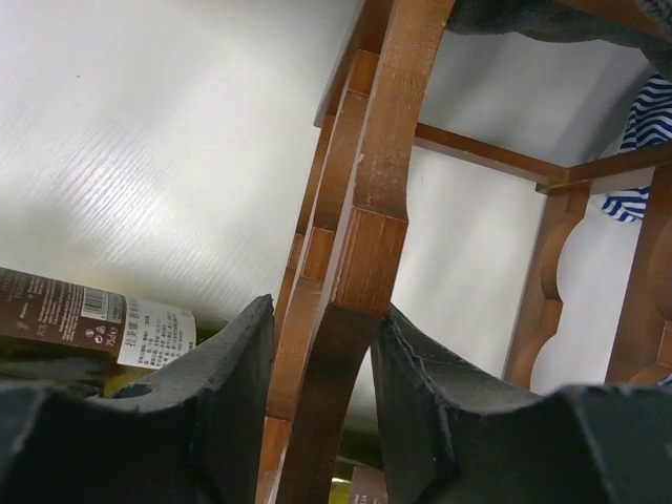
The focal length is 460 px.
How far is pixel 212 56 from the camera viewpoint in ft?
1.190

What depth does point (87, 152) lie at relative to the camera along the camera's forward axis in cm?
34.8

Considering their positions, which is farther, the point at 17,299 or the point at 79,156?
the point at 79,156

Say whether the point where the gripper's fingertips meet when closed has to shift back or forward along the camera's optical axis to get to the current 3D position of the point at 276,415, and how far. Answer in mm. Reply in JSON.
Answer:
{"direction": "forward", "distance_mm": 73}

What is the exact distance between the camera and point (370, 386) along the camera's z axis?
0.370 m

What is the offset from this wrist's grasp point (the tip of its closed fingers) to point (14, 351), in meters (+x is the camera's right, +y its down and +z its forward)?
(-0.165, 0.035, 0.084)

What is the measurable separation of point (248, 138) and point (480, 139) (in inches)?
7.85

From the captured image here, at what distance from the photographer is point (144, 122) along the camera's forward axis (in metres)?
0.355

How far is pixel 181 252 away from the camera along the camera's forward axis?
360mm

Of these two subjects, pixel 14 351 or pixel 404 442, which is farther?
pixel 14 351

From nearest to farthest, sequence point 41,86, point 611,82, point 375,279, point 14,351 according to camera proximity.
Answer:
point 375,279, point 14,351, point 41,86, point 611,82

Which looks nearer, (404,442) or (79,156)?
(404,442)

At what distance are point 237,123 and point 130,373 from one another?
20.7 centimetres

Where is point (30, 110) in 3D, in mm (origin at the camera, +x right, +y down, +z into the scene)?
(-235, -109, 341)

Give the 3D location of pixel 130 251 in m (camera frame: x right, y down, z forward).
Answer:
(-0.162, 0.000, 0.353)

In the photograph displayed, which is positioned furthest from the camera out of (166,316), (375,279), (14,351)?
(166,316)

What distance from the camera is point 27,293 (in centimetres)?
24.9

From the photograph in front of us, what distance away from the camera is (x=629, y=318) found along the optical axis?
0.917 feet

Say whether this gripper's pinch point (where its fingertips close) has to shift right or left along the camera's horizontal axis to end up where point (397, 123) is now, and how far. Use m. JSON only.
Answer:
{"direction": "right", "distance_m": 0.023}

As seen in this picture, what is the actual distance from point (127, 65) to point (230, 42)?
0.083 m

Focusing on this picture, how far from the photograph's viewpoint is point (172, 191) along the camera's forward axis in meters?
0.358

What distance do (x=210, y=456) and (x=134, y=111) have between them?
35.0 cm

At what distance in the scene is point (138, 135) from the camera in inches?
13.94

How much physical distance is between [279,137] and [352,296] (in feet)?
0.926

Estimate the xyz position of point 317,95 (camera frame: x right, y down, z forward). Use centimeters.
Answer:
(-1.6, -13.0, 37.6)

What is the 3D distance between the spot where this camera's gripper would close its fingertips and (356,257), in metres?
0.039

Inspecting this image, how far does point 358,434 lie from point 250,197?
0.200 meters
